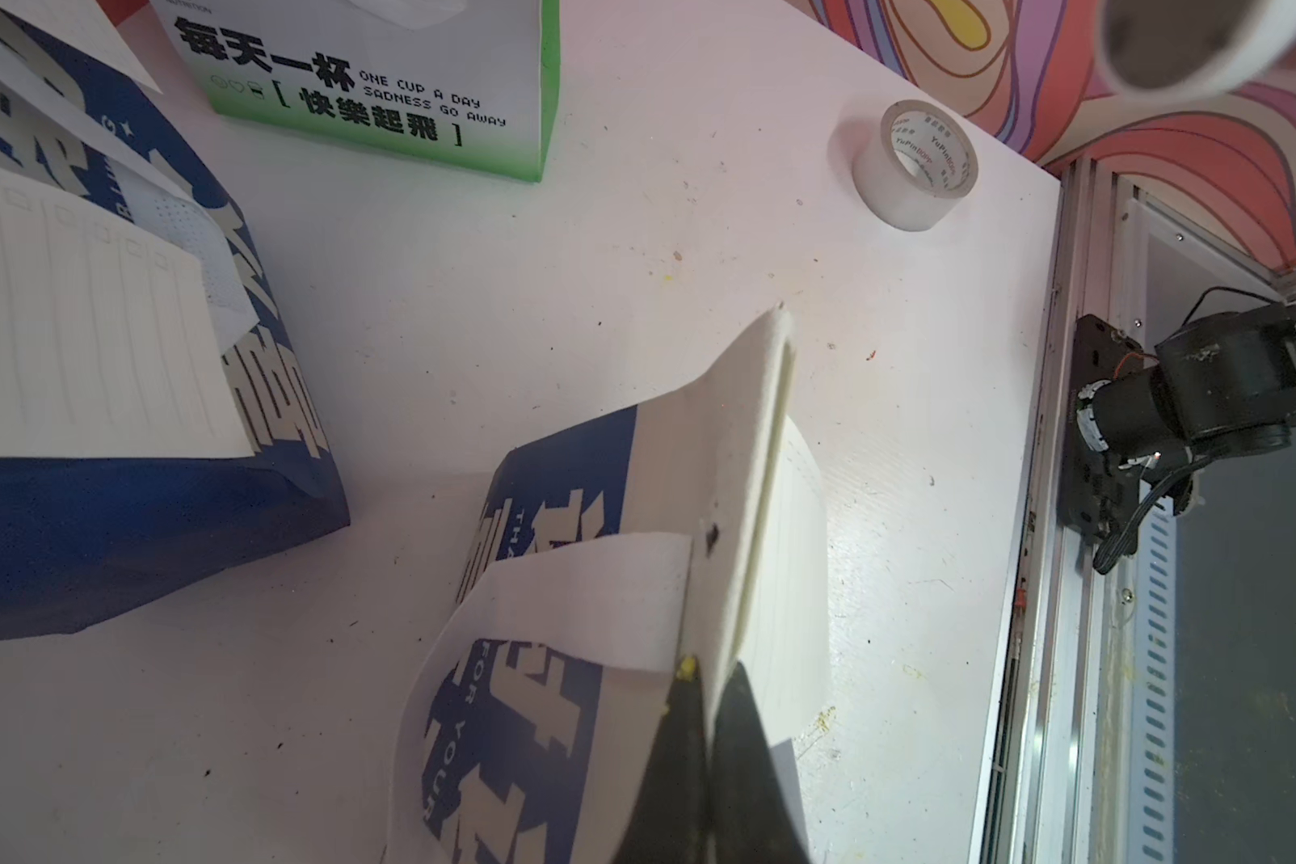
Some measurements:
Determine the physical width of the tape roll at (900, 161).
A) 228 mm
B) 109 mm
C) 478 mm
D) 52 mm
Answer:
B
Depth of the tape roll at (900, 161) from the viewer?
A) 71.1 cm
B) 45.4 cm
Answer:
B
